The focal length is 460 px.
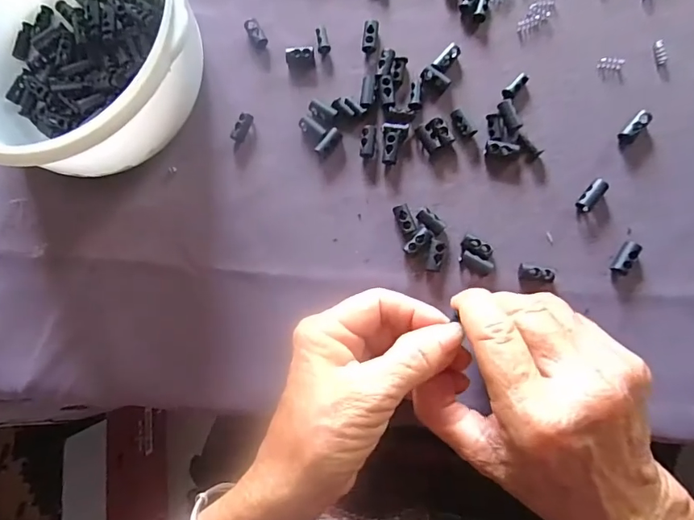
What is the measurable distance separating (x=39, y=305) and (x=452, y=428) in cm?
26.4

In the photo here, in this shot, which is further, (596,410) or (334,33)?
(334,33)

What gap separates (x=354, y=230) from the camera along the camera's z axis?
28.7 cm

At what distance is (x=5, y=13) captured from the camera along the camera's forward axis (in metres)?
0.281

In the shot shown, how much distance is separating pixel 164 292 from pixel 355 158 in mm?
147

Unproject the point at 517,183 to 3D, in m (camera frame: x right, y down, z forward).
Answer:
(0.101, -0.046, 0.287)

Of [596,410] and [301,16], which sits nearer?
[596,410]

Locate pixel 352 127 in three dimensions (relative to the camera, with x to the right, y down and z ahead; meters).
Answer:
(0.002, -0.083, 0.290)

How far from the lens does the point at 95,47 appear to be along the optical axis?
28.5cm

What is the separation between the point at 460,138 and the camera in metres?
0.289

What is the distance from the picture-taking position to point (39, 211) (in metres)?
0.289

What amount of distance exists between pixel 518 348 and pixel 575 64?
191 millimetres

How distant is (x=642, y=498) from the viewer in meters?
0.210

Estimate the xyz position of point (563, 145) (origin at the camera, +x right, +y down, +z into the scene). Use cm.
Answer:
(12.6, -6.8, 28.6)

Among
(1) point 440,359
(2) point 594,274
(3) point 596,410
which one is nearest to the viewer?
(3) point 596,410

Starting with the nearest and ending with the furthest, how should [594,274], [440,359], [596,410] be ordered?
[596,410]
[440,359]
[594,274]

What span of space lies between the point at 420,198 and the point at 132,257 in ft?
0.611

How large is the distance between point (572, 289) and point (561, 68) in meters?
0.133

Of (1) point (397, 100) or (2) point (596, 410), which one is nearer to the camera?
(2) point (596, 410)

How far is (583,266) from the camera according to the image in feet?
0.923

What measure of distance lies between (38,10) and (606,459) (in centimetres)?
41.3

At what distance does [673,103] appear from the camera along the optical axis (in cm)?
28.6

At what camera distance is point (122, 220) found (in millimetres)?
285
